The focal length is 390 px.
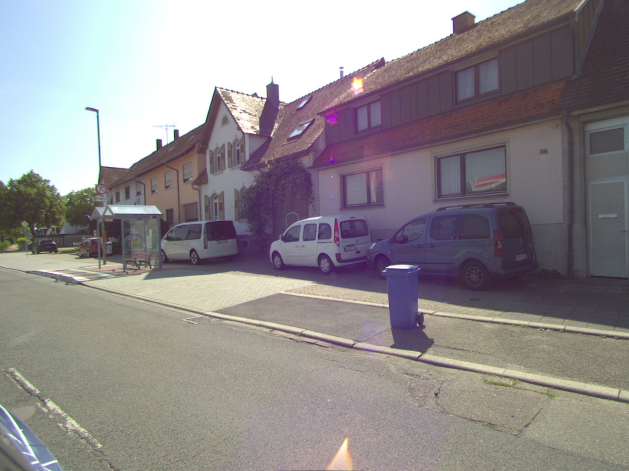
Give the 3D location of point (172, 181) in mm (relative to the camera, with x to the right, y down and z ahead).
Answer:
(-10643, -3959, 29937)

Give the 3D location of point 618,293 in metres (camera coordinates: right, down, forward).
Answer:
(5.51, 1.01, 6.90)

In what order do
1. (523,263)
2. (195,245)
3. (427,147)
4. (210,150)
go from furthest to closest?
(210,150), (195,245), (427,147), (523,263)

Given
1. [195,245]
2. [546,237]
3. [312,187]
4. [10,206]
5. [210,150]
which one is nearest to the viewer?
[546,237]

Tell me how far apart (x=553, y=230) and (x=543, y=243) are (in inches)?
14.6

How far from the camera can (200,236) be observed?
17.7m

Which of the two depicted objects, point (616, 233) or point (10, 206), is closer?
point (616, 233)

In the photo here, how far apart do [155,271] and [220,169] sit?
31.3 feet

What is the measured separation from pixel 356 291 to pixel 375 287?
0.87 metres

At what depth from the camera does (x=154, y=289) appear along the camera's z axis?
37.4 ft

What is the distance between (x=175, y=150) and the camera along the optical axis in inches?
1223

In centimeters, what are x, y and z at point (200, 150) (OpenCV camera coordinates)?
(-712, -522, 2488)

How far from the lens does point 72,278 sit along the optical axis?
1491 cm

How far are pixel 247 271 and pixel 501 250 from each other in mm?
8816

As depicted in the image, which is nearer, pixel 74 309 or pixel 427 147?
pixel 74 309

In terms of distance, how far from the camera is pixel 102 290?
1198cm

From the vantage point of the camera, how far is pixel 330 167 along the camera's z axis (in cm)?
1556

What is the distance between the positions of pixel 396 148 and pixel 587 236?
589 centimetres

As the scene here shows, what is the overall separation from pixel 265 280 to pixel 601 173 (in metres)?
8.81

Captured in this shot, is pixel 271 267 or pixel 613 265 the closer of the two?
pixel 613 265

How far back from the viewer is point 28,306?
29.9 feet

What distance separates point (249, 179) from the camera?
20741 mm

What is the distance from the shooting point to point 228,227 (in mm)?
18772
